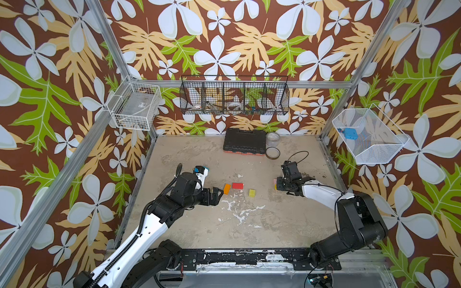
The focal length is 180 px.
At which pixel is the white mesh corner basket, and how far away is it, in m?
(371, 138), 0.831 m
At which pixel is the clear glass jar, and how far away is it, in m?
(272, 139), 1.202 m
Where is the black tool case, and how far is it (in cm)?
(236, 141), 114.9 cm
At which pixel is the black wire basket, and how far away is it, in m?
(209, 94), 0.991 m
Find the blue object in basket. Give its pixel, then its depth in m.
(350, 133), 0.873 m
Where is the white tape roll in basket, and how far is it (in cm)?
(232, 105), 99.8 cm
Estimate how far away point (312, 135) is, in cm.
127.6
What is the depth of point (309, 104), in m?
1.070
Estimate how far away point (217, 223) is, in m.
0.860
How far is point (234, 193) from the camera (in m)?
0.958
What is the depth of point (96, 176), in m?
0.716
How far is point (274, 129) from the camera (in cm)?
123.1
